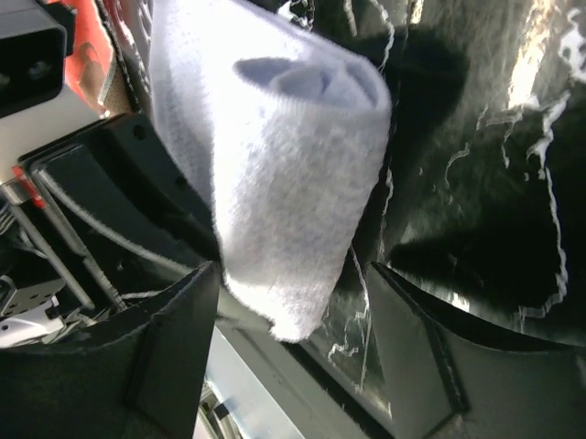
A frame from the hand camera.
Is point [137, 275] or point [383, 241] the nearer one?
A: point [383, 241]
B: point [137, 275]
A
the depth at point [496, 94]?
A: 239 mm
B: 89 mm
C: 146 mm
D: 54 mm
B
From where the camera stands, is point [537, 368] or point [499, 274] closer?
A: point [499, 274]
B: point [537, 368]
B
Guess how far point [40, 17] is from the lens.
A: 141 mm
B: 237 mm
A
